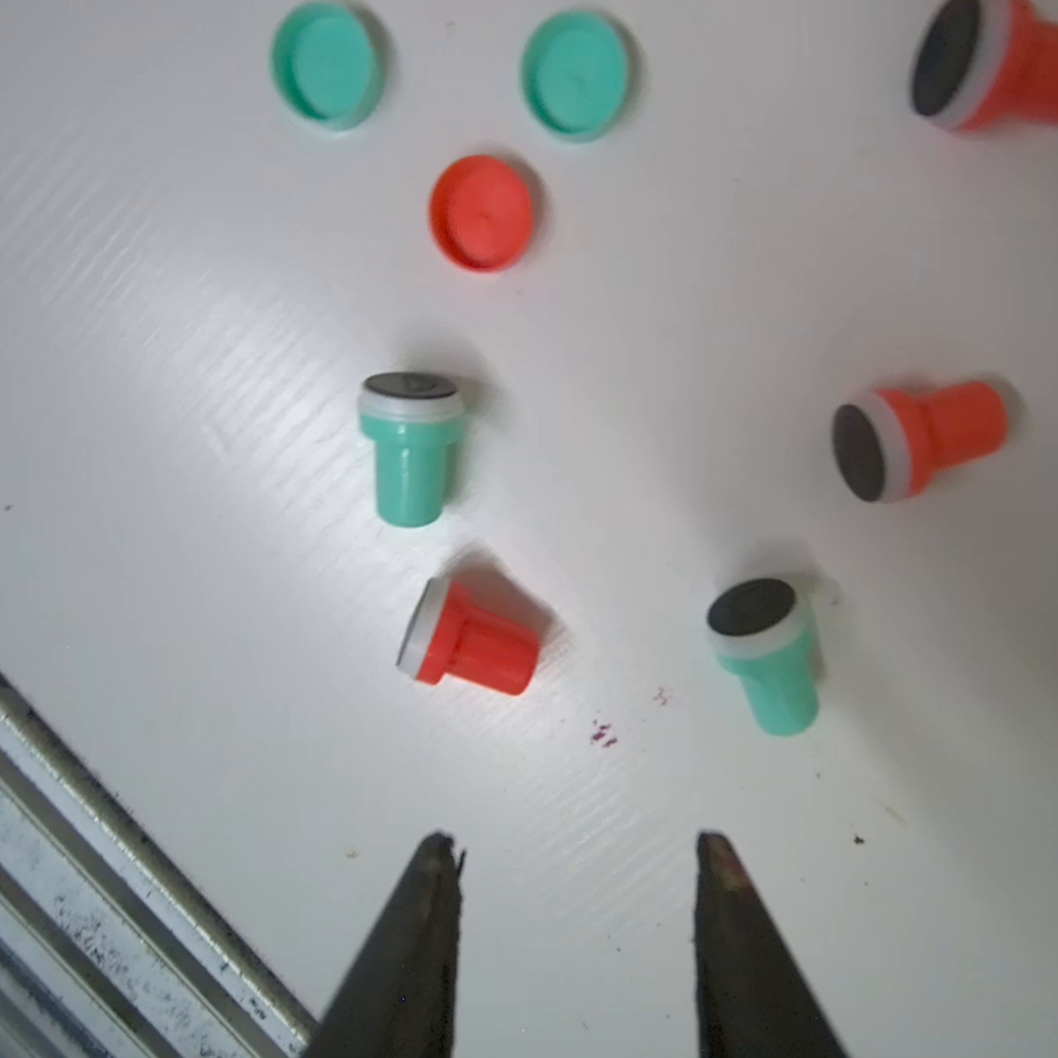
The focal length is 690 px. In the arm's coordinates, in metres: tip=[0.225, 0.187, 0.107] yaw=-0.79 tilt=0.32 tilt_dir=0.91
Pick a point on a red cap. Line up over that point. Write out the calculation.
Red cap: at (482, 196)
Going straight down, the gripper lands at: (596, 628)
Error right in the image ≈ -0.030 m
Error up in the image ≈ 0.109 m
Image right, in the arm's axes = (cos(yaw), sin(yaw)) = (cos(-0.79), sin(-0.79)) = (0.704, -0.710)
Image up, in the arm's axes = (-sin(yaw), cos(yaw)) = (0.710, 0.704)
Move = error right × image right + error up × image up = -0.030 × (0.704, -0.710) + 0.109 × (0.710, 0.704) = (0.056, 0.098) m
Goal = tip + move = (0.225, 0.187) + (0.056, 0.098) = (0.281, 0.285) m
Length of the move = √(0.056² + 0.098²) = 0.113 m
Lined up before moving (within 0.02 m)? 0.113 ≥ 0.02, so no
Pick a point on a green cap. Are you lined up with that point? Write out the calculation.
Green cap: at (325, 60)
Going straight down, the gripper lands at: (596, 628)
Error right in the image ≈ -0.071 m
Error up in the image ≈ 0.140 m
Image right, in the arm's axes = (cos(yaw), sin(yaw)) = (cos(-0.79), sin(-0.79)) = (0.704, -0.710)
Image up, in the arm's axes = (-sin(yaw), cos(yaw)) = (0.710, 0.704)
Move = error right × image right + error up × image up = -0.071 × (0.704, -0.710) + 0.140 × (0.710, 0.704) = (0.049, 0.149) m
Goal = tip + move = (0.225, 0.187) + (0.049, 0.149) = (0.274, 0.336) m
Length of the move = √(0.049² + 0.149²) = 0.157 m
Lined up (within 0.02 m)? 0.157 ≥ 0.02, so no
